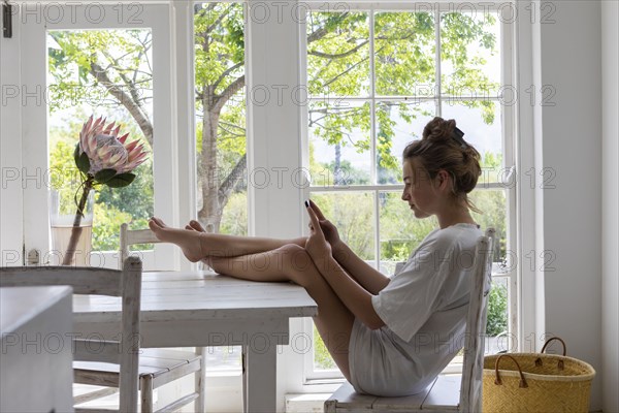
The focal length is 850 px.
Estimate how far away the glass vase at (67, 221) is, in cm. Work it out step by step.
Endpoints: (56, 190), (55, 264)
Actual span ~ 25.4 cm
Span in pixels = sqrt((56 - 55)**2 + (264 - 190)**2) = 74 px
Distance = focal length * actual span / span in pixels = 850 * 25.4 / 74 = 291.8 cm
